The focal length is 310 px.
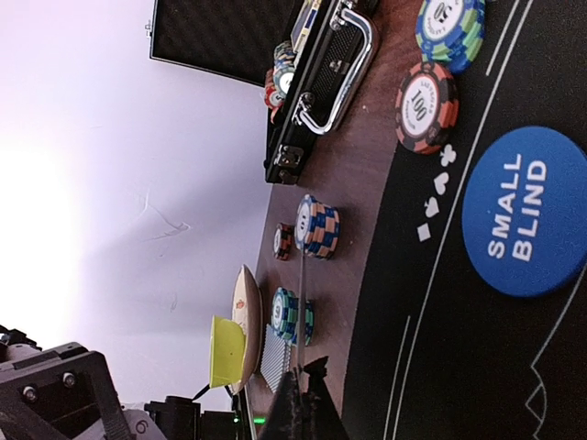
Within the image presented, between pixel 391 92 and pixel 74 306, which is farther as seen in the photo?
pixel 74 306

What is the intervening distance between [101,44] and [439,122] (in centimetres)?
55.0

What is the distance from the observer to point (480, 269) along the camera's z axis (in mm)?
84

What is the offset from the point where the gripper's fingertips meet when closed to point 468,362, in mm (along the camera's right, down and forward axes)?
(53, -8, -9)

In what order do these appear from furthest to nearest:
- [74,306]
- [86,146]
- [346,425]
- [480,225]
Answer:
[74,306]
[86,146]
[346,425]
[480,225]

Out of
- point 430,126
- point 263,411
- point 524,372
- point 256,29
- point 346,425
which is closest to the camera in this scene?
point 524,372

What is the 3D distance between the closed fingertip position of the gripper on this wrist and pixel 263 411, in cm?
30.2

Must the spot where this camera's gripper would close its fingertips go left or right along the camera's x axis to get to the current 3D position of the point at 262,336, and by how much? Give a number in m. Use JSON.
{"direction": "left", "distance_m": 0.046}

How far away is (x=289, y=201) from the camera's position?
0.361 meters

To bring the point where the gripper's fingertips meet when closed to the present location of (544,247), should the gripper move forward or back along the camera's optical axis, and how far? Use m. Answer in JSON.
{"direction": "back", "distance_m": 0.030}

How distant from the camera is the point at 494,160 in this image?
0.083 metres

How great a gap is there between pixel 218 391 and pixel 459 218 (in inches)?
26.99

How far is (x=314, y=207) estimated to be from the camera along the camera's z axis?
209mm

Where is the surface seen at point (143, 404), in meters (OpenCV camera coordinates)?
(-0.232, 0.282, 0.370)

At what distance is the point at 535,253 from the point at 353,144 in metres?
0.156

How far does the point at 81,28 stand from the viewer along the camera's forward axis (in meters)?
0.379

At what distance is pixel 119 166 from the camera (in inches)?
18.48

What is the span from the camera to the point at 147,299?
544 mm

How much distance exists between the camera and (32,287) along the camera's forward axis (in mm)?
475

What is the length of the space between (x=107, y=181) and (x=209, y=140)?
0.196 m

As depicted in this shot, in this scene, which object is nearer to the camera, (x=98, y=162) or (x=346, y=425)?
(x=346, y=425)

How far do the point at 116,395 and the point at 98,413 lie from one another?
0.020 m

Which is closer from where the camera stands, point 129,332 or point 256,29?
point 256,29

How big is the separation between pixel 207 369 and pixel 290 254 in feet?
1.516

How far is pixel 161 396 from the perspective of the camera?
61.7cm

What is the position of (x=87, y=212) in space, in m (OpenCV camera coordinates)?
(-0.379, -0.009, 0.475)

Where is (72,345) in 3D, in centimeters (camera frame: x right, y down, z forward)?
(-12.6, 7.2, 13.3)
